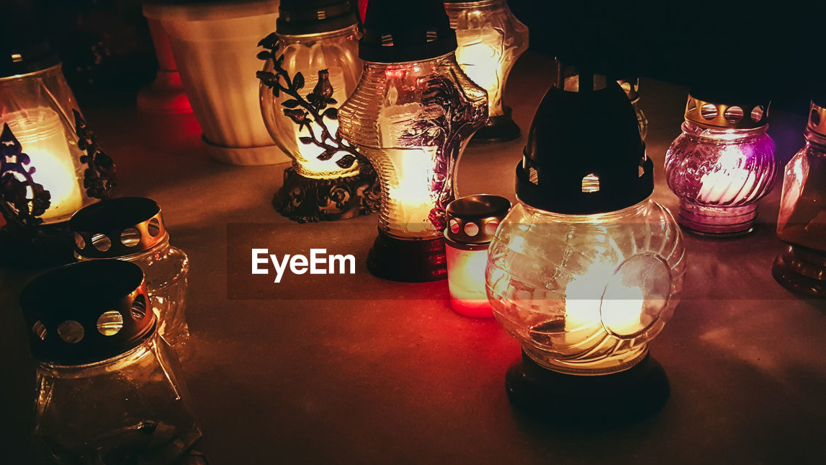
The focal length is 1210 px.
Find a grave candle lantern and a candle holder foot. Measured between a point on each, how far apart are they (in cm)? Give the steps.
Grave candle lantern: pixel (584, 254), depth ≈ 78.2 cm
Candle holder foot: pixel (587, 393), depth ≈ 80.3 cm
Gap across the image ≈ 9.2 cm
Depth gap = 80.3 - 78.2 = 2.1 cm
Total distance = √(gap across the image² + depth gap²) = √(9.2² + 2.1²) = 9.4 cm
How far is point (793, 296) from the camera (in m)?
0.909
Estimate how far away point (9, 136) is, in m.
1.008
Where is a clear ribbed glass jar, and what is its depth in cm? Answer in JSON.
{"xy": [104, 377], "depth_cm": 75.4}
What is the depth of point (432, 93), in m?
0.941
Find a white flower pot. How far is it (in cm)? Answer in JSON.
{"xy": [220, 67], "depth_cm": 120.0}
